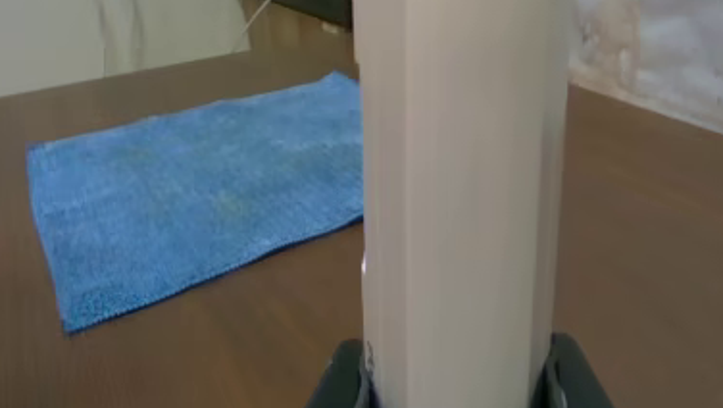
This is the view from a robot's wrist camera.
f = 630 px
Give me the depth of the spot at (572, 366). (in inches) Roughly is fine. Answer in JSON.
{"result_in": 3}

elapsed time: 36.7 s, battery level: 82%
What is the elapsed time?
The elapsed time is 36.7 s.

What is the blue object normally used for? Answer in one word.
Cleaning

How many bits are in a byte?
Eight bits

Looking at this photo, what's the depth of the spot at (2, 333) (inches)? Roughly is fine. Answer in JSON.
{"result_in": 14}

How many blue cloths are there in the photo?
There is one blue cloth.

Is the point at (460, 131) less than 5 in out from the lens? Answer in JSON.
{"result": true}

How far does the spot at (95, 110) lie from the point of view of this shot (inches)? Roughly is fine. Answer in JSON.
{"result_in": 26}

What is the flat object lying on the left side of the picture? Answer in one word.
Cloth

